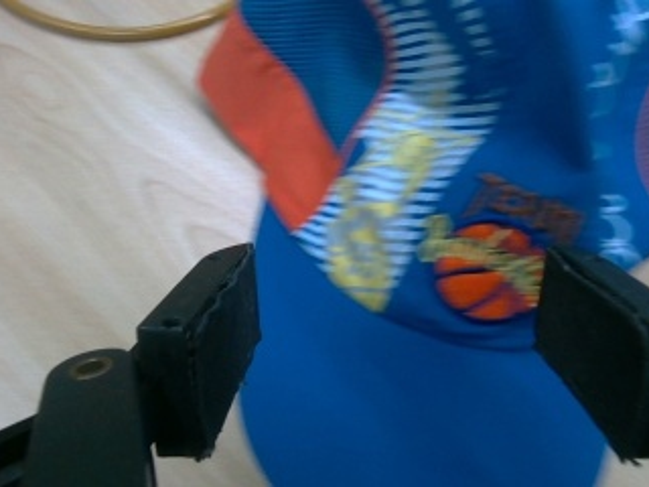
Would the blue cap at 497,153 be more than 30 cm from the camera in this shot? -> nope
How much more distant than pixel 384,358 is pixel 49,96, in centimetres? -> 3.9 cm
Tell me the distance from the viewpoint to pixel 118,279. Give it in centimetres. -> 17.6 cm
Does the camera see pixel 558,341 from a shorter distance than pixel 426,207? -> yep
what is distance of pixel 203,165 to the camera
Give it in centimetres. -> 19.3 cm
